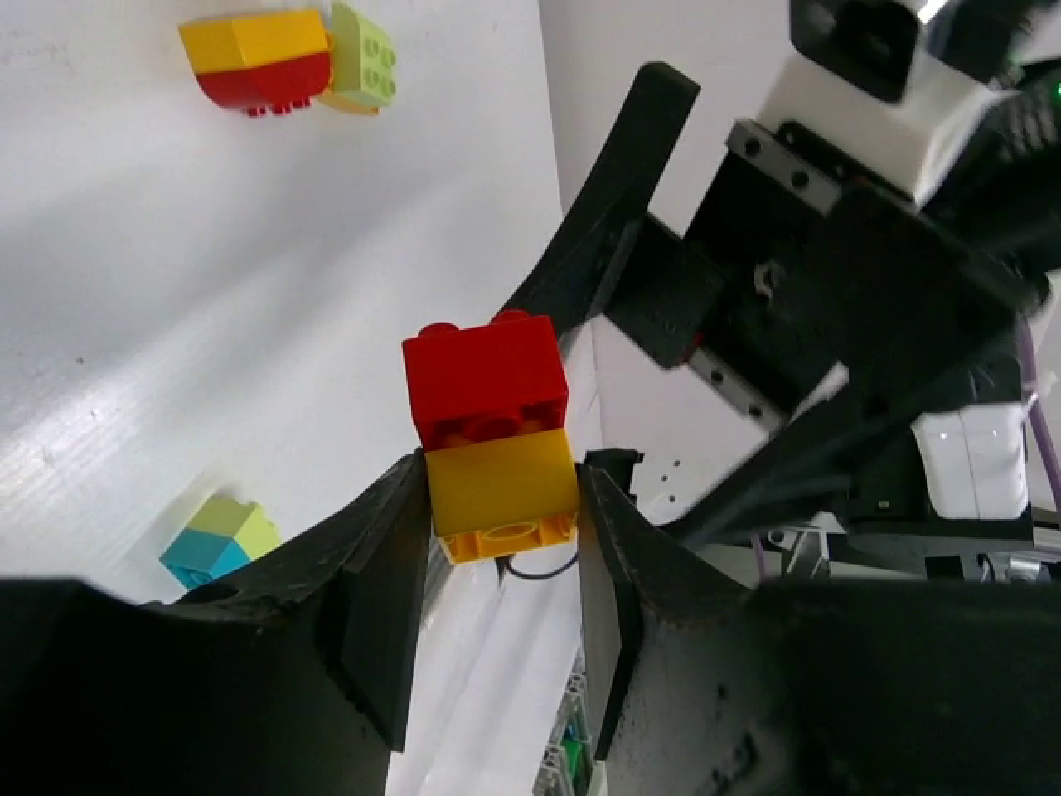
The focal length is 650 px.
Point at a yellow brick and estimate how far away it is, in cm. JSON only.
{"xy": [252, 40], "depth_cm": 28.9}
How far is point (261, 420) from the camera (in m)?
0.359
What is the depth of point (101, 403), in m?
0.271
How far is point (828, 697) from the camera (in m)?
0.032
